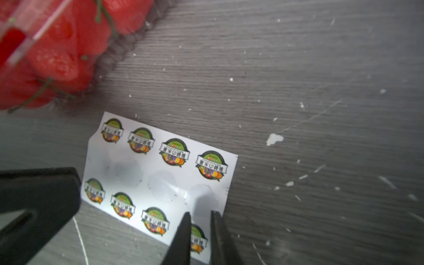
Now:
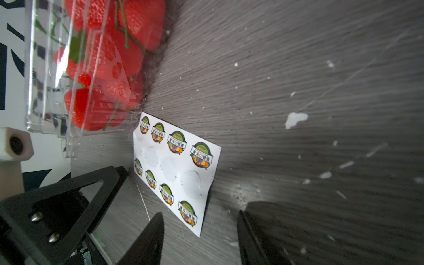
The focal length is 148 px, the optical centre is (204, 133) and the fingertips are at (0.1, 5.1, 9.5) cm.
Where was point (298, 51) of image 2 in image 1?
[283, 88]
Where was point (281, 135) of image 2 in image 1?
[262, 150]
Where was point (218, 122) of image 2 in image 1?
[205, 127]
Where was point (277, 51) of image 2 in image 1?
[268, 82]
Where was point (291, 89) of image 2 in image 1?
[275, 115]
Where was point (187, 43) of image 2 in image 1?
[179, 36]
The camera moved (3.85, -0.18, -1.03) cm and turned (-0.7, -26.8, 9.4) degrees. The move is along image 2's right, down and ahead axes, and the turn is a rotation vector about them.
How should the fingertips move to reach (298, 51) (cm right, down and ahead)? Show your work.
Match in image 1: (283, 88)
Lens distortion: small
Corrected for the turn = (283, 88) rotated by (0.7, 26.8, -9.4) degrees = (399, 36)
Disparity in x = 399 - 298 = 101 px
Pixels from centre = 399 - 204 = 195 px
Depth = (focal length × move right - pixels from centre × move ahead) / disparity = (148 × 3.85 - 195 × (-1.03)) / 101 = (569.8 - (-200.85)) / 101 = 770.65 / 101 = 7.6 cm
Right of the camera ≈ 4.9 cm
Down from the camera ≈ -4.0 cm
From the fingertips = (right, down, depth) - fingertips = (4.9, -4.0, 7.6) - (0.1, 5.1, 9.5) = (4.8, -9.1, -1.9) cm
Is that point where the fingertips would close? no
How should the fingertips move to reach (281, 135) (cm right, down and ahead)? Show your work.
Match in image 1: (262, 150)
Lens distortion: small
Corrected for the turn = (262, 150) rotated by (0.7, 26.8, -9.4) degrees = (372, 134)
Disparity in x = 372 - 281 = 91 px
Pixels from centre = 372 - 204 = 168 px
Depth = (focal length × move right - pixels from centre × move ahead) / disparity = (148 × 3.85 - 168 × (-1.03)) / 91 = (569.8 - (-173.04)) / 91 = 742.84 / 91 = 8.2 cm
Right of the camera = (x - centre x) × depth / focal length = (281 - 204) × 8.2 / 148 = 4.3 cm
Down from the camera = (y - centre y) × depth / focal length = (135 - 133) × 8.2 / 148 = 0.1 cm
From the fingertips = (right, down, depth) - fingertips = (4.3, 0.1, 8.2) - (0.1, 5.1, 9.5) = (4.2, -5.0, -1.3) cm
Is that point where the fingertips would close? no
